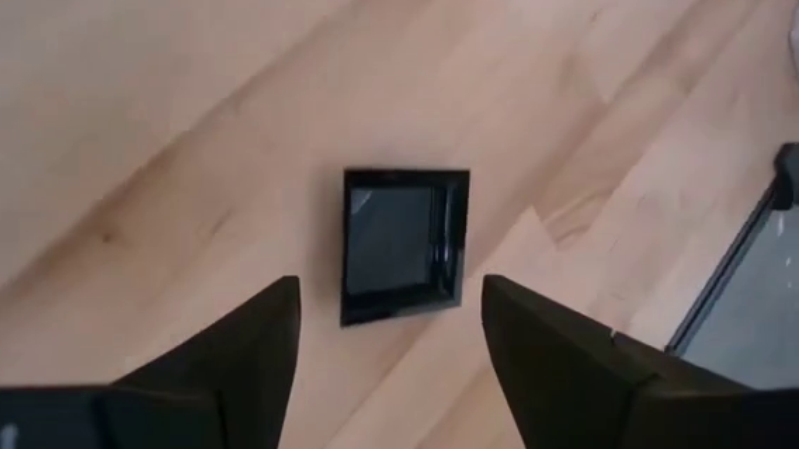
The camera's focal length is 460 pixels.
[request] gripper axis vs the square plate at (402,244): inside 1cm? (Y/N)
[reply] N
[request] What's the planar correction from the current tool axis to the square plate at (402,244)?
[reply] right by 1.1cm, down by 2.2cm
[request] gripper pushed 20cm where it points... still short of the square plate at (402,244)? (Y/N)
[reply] N
